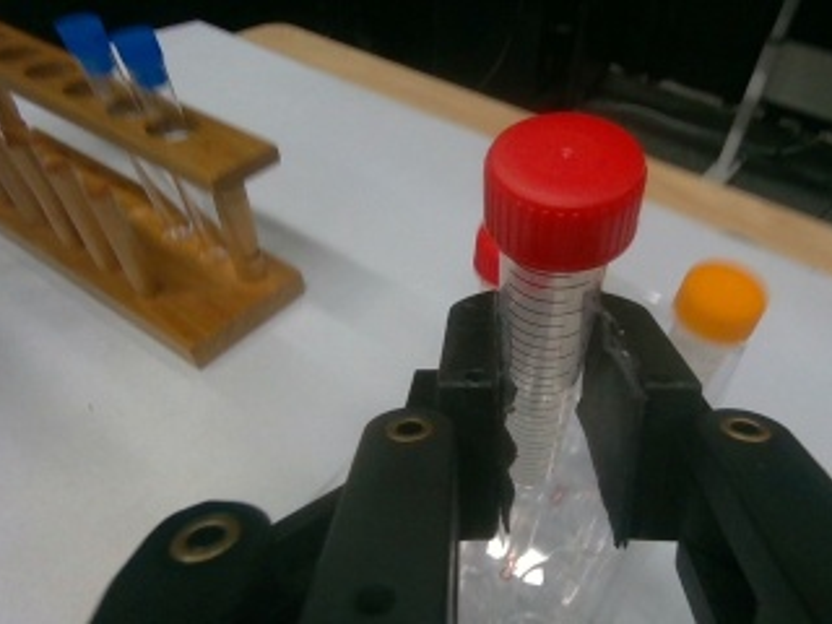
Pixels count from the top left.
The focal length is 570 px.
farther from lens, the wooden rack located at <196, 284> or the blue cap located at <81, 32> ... The wooden rack.
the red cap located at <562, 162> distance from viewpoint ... 59 millimetres.
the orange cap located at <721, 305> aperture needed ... 19 millimetres.
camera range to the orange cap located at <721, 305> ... 138 millimetres.
